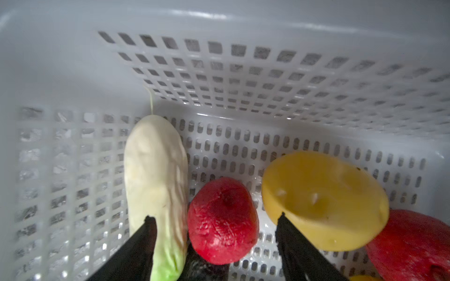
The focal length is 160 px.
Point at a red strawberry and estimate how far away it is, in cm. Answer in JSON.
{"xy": [223, 221], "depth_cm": 10.8}
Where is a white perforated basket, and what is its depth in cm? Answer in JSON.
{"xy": [73, 61], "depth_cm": 8.4}
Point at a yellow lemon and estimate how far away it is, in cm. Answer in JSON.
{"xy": [323, 199], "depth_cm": 10.4}
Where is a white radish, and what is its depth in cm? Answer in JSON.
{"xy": [156, 175], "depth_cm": 12.1}
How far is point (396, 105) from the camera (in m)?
0.087
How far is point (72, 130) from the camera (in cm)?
10.0
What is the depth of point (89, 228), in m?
0.122
